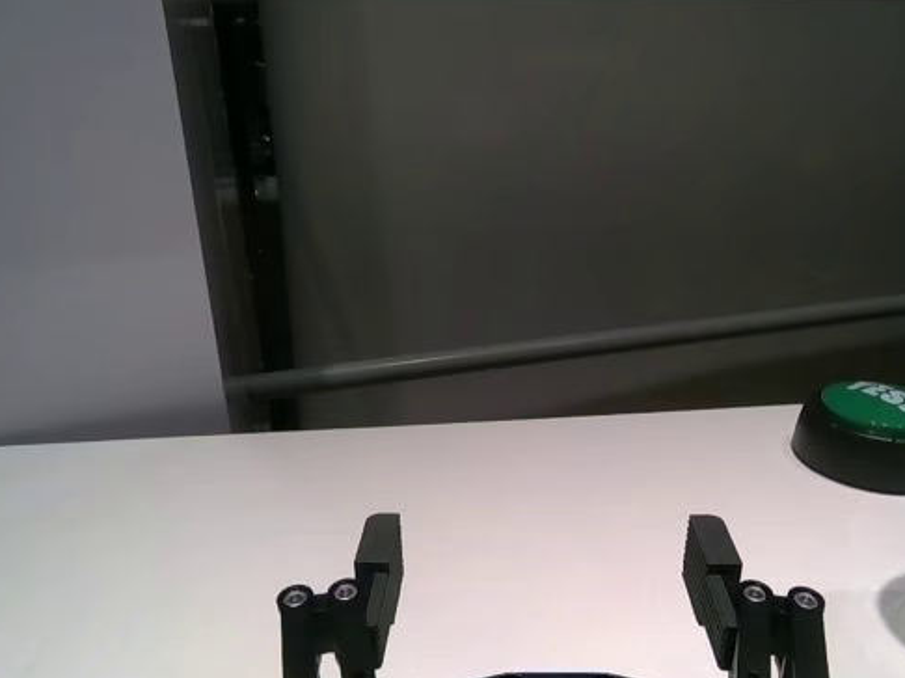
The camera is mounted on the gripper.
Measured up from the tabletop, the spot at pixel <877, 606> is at 0.0 inches.
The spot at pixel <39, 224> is 5.3 inches above the tabletop.
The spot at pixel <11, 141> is 7.2 inches above the tabletop.
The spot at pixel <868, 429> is 1.2 inches above the tabletop.
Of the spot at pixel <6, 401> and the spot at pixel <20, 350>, the spot at pixel <20, 350> is higher.
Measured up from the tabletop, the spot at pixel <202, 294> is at 3.3 inches.
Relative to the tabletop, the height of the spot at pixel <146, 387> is 0.9 inches.
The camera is 8.2 inches above the tabletop.
